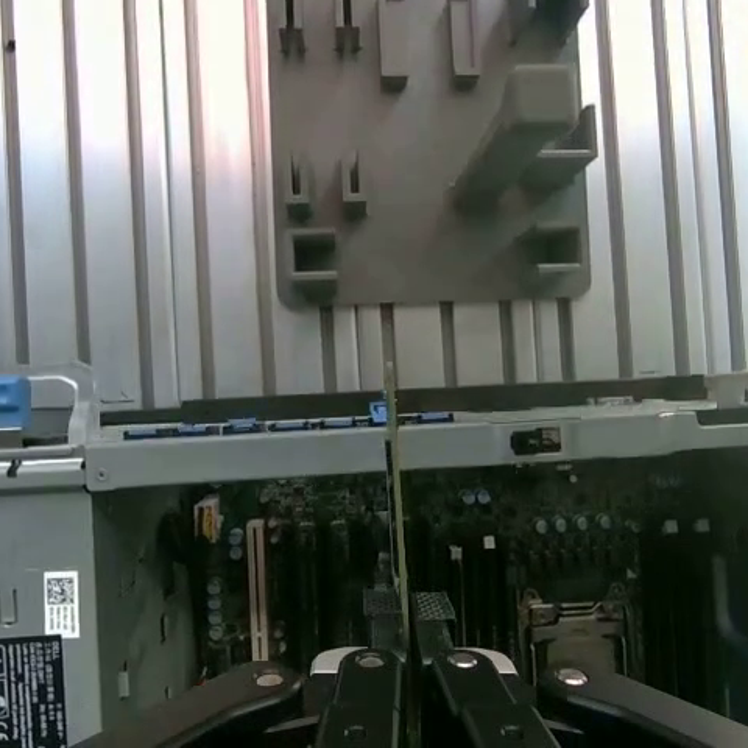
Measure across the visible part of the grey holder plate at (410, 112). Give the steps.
Actual size ≈ 20.0 cm
Edges: (274, 153), (594, 145)
Size in pixels = sqrt((594 - 274)^2 + (153 - 145)^2) = 320 px
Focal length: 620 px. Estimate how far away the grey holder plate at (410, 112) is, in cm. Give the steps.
Depth = focal length * actual size / size in pixels = 620 * 20.0 / 320 = 38.8 cm
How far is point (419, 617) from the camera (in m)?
0.145
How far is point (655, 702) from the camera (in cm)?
9.9
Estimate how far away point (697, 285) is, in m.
0.417
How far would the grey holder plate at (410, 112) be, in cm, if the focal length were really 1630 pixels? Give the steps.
Depth = focal length * actual size / size in pixels = 1630 * 20.0 / 320 = 101.9 cm
